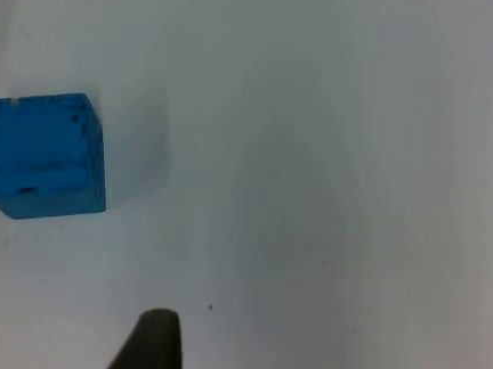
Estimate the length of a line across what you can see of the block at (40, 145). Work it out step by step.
True size ≈ 6.4 cm
Edge pixels: (38, 95), (45, 217)
Size in the image = √((45 − 38)² + (217 − 95)²) = 122 px
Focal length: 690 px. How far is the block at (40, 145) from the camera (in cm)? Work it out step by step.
Depth = focal length × true size ÷ size in the image = 690 × 6.4 ÷ 122 = 36.2 cm
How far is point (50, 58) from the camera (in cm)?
40.2
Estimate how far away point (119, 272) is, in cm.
36.3
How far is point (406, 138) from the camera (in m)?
0.38
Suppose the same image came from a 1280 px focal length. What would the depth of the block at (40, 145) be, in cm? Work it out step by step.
Depth = focal length × true size ÷ size in the image = 1280 × 6.4 ÷ 122 = 67.1 cm
